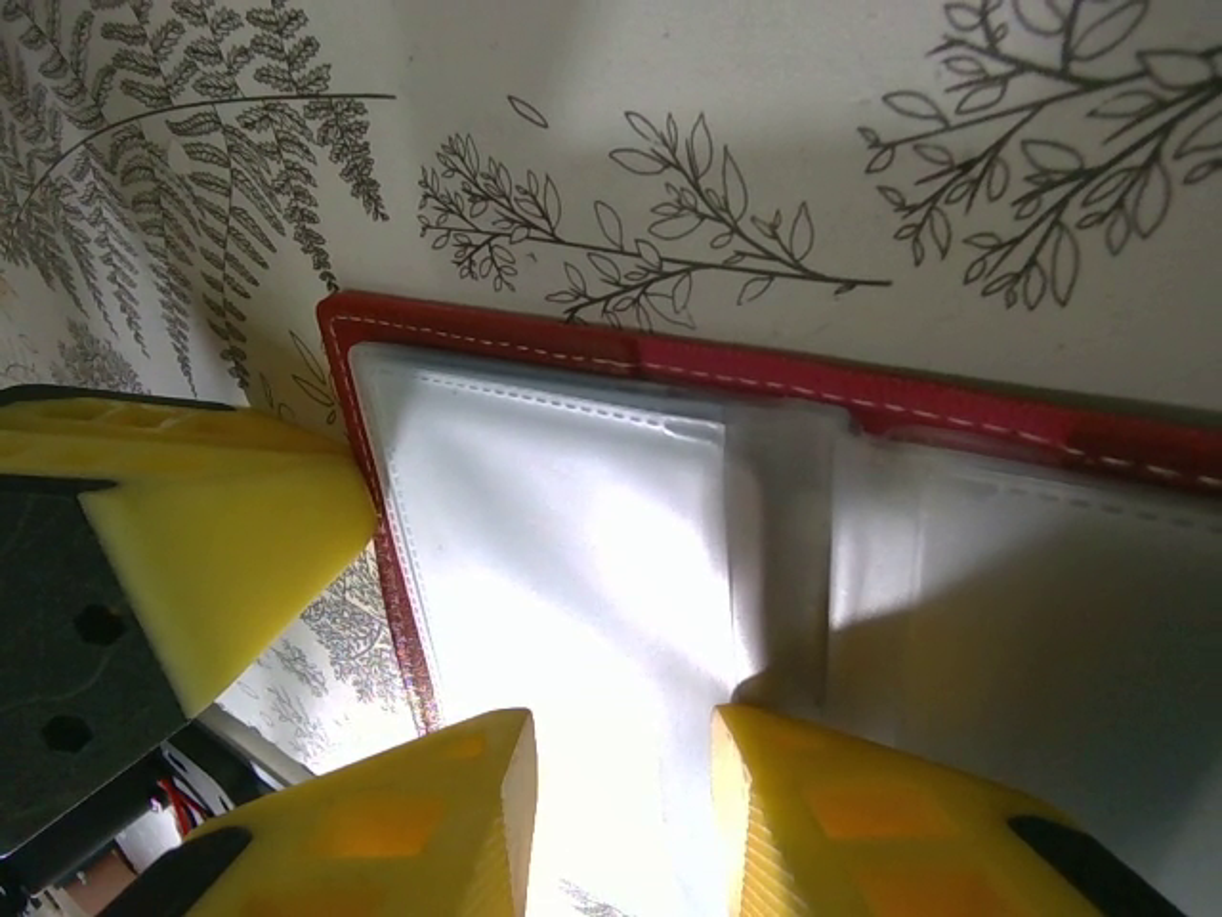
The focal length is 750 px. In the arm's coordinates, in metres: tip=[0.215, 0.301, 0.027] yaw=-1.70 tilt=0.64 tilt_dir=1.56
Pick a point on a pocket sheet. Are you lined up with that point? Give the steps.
Pocket sheet: at (621, 805)
Spot straight below the gripper: (678, 682)
Gap right in the picture ~ -0.010 m
Gap up in the picture ~ -0.037 m
Picture right, in the arm's axes = (cos(yaw), sin(yaw)) = (cos(-1.70), sin(-1.70)) = (-0.129, -0.992)
Picture up, in the arm's axes = (-sin(yaw), cos(yaw)) = (0.992, -0.129)
Move = gap right * picture right + gap up * picture up = -0.010 * (-0.129, -0.992) + (-0.037) * (0.992, -0.129) = (-0.035, 0.015) m
New position = tip + move = (0.215, 0.301) + (-0.035, 0.015) = (0.180, 0.316) m
Distance to move = sqrt((-0.035)**2 + 0.015**2) = 0.038 m
Lined up (within 0.02 m)? 0.038 >= 0.02, so no
